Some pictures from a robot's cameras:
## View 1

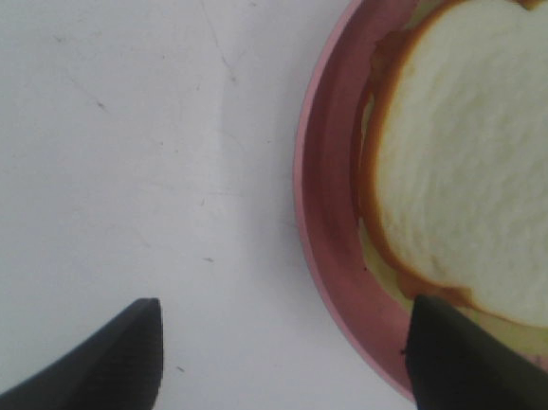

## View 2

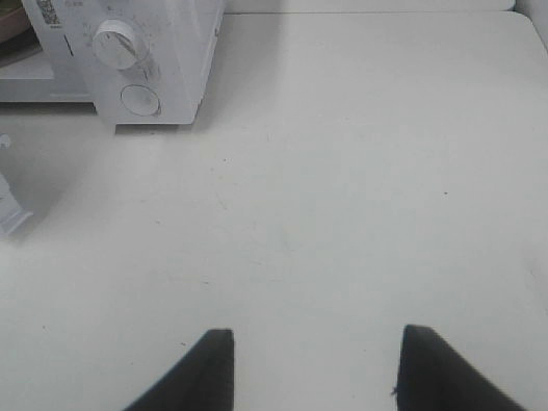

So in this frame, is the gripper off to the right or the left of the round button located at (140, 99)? Right.
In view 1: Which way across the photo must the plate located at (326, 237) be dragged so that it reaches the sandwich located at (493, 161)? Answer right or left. Right.
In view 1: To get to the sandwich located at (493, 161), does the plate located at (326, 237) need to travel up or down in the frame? Up.
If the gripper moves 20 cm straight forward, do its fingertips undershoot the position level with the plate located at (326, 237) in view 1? No.
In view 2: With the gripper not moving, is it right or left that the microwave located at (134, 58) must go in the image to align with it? Right.
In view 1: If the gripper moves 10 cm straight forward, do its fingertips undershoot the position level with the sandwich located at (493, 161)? No.
